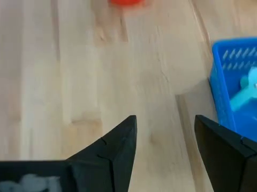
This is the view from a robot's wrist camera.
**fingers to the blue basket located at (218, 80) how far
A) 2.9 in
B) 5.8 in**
A) 2.9 in

